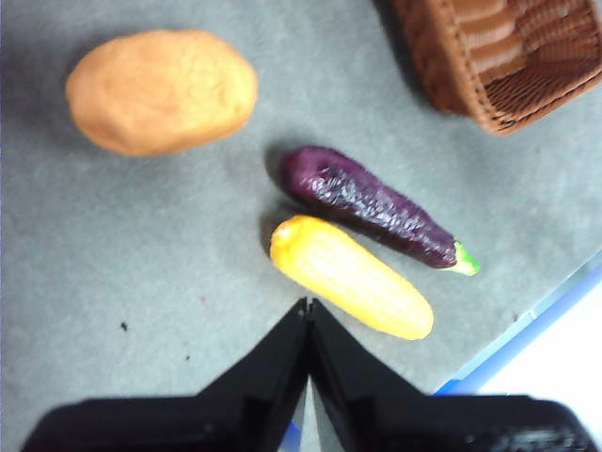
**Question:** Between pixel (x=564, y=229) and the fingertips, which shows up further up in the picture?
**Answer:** pixel (x=564, y=229)

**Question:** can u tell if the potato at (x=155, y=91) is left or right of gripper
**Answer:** left

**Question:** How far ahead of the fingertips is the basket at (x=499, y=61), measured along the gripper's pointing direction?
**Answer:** 0.286 meters

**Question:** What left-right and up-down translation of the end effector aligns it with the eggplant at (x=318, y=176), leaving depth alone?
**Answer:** 0.006 meters to the right and 0.012 meters up

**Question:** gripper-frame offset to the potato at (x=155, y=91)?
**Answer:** 0.067 meters to the left, 0.061 meters up and 0.082 meters forward

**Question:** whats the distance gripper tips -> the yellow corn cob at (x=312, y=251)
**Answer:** 0.107 meters

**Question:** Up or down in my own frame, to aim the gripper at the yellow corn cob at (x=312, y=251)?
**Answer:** down

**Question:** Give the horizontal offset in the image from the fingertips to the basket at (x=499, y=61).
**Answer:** 0.166 meters to the right

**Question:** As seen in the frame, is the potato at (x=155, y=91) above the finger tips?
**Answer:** yes

